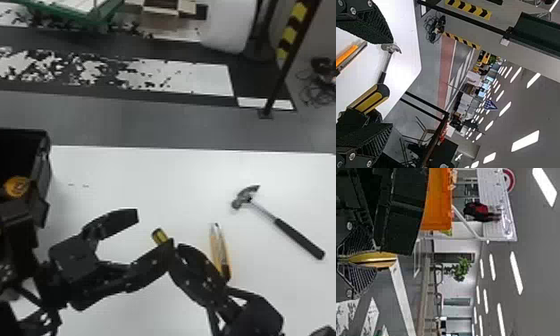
> The spot at pixel (464, 283) vs the spot at pixel (391, 269): is the first one farther from the camera?
Yes
> Is the distance from the camera to the spot at pixel (401, 315) greater than the distance to the spot at pixel (517, 301)?
No
> Please determine how far apart the spot at pixel (413, 213) and the spot at pixel (401, 315) are.
About 4.85 metres
> Please report the distance between the lens and the spot at pixel (533, 322).
About 4.73 metres
